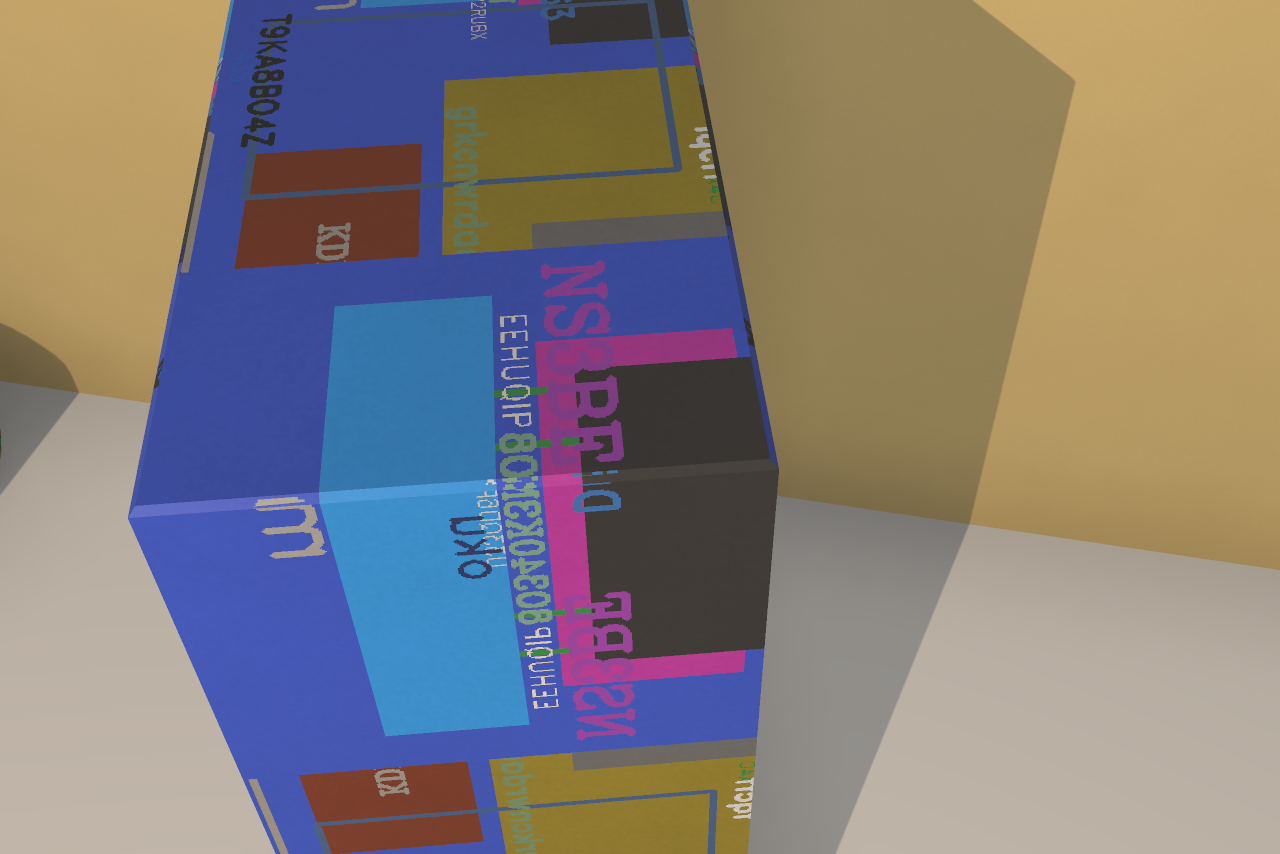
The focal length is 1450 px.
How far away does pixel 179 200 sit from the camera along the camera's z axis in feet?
1.198

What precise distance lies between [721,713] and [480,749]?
3.0cm

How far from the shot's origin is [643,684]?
169mm

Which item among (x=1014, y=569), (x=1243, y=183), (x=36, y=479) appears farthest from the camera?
(x=36, y=479)

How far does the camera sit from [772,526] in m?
0.149

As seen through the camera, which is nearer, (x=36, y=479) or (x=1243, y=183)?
(x=1243, y=183)

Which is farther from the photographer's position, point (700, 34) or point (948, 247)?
point (948, 247)

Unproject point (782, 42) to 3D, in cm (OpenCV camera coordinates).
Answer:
(2.9, -7.8, 29.7)

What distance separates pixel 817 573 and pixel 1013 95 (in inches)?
5.54

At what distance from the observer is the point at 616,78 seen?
187 millimetres

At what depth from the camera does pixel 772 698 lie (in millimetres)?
357

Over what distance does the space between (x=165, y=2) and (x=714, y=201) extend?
0.201m

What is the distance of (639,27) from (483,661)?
0.088 meters

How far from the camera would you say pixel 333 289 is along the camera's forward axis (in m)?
0.160

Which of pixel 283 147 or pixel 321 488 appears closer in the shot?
pixel 321 488

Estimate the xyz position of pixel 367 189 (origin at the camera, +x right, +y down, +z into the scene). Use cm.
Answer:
(-3.2, -2.8, 17.2)

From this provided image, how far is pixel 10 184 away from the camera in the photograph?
0.373 m

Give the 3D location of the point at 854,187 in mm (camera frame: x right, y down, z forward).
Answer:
(47, -53, 319)

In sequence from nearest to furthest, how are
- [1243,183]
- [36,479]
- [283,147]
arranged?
[283,147] → [1243,183] → [36,479]

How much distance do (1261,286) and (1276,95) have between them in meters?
0.049

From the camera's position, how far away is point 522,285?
0.160 metres

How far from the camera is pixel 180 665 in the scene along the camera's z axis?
367mm

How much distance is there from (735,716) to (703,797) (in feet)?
0.065
